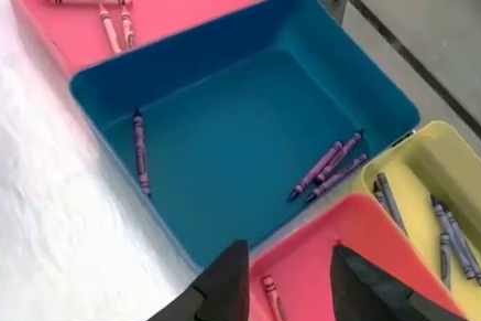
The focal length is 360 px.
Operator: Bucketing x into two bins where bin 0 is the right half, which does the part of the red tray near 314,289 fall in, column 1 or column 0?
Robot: column 0
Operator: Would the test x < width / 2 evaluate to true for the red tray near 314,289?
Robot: no
